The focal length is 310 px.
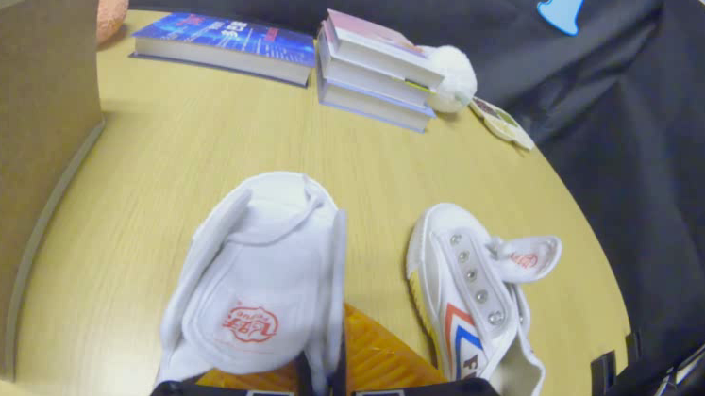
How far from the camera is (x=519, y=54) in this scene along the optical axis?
2.277 ft

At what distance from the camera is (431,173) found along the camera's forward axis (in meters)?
0.357

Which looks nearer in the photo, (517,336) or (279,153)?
(517,336)

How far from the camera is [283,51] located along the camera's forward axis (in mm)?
368

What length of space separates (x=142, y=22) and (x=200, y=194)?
0.513 metres

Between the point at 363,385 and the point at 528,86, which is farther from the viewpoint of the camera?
the point at 528,86

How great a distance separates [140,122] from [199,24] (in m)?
0.263

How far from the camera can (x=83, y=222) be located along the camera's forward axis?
153 millimetres

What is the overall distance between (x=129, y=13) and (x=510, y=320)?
823mm

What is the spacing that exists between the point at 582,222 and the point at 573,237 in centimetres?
11.3

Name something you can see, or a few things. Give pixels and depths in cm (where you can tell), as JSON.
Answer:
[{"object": "wooden table", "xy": [168, 153], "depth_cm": 22.6}, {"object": "blue book", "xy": [226, 44], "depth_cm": 32.9}, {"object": "orange ball", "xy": [111, 9], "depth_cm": 26.0}, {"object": "white canvas shoe", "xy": [258, 286]}]

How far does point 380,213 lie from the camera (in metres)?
0.273

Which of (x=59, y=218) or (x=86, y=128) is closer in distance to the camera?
(x=59, y=218)

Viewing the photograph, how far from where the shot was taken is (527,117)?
84.0 cm

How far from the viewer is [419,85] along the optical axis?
1.260 feet

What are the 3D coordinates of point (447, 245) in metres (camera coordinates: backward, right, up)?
(-0.211, 0.068, -0.039)

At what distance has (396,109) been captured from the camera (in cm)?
39.5

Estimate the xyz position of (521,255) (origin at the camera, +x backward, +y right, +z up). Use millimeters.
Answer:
(-181, 113, -44)
